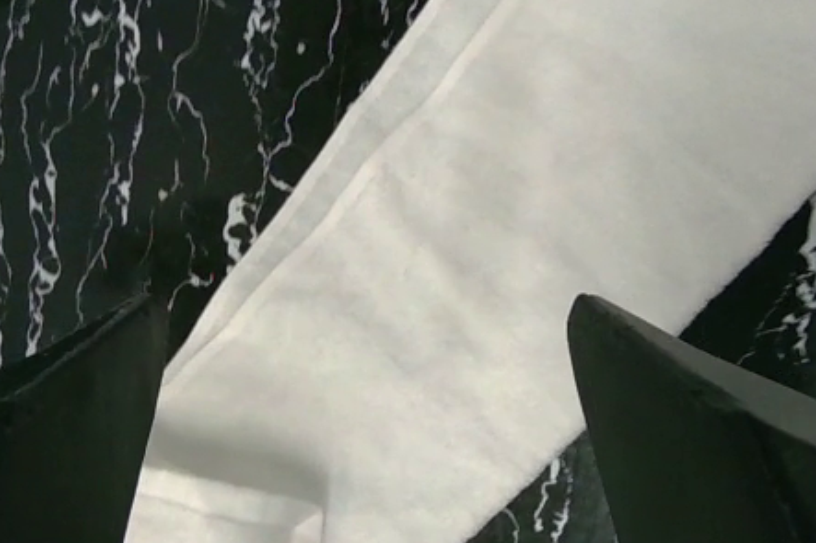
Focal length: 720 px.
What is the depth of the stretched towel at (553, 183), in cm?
34.7
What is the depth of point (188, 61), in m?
0.437
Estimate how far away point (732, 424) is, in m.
0.083
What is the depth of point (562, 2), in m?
0.342
